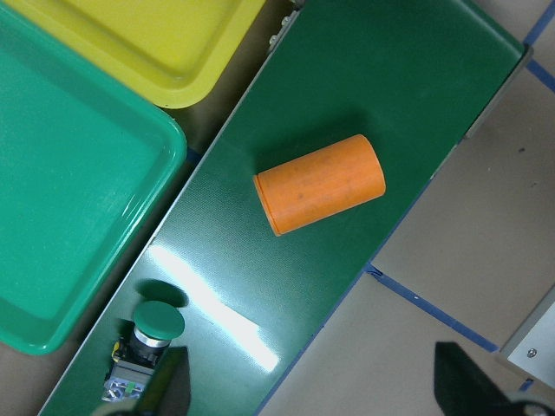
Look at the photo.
[request] The surface at column 519, row 130: more than 200 millimeters from the lens or not?
[reply] Yes.
[request] Roughly how far is the surface at column 151, row 22 from the surface at column 3, row 229 in the actual scene?
[reply] 217 millimeters.
[request] distance from camera to the surface at column 151, row 22?
[reply] 320 millimeters.
[request] Is the surface at column 475, row 237 located more distant from the camera compared to the surface at column 371, row 169?
[reply] Yes.
[request] Distance, the surface at column 371, row 169 to the surface at column 357, row 231?
[reply] 64 millimeters.
[request] i need the depth for the surface at column 357, row 231
[reply] 311 millimeters.
[request] distance camera the surface at column 498, row 246
[reply] 401 millimeters.
[request] distance from camera to the surface at column 3, row 229?
[reply] 347 millimeters.
